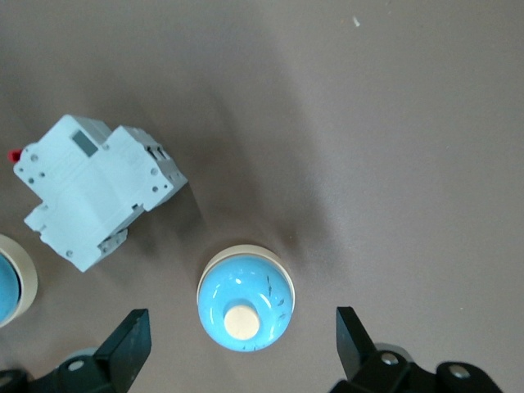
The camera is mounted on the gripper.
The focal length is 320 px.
With respect to the fingers, the white breaker block near (95,176) is located on the left.
Along the tool axis, the white breaker block near (95,176) sits beyond the tool tip by 13mm.
In the gripper's frame, the white breaker block near (95,176) sits relative to its pointing line, up or down, at 70mm up.
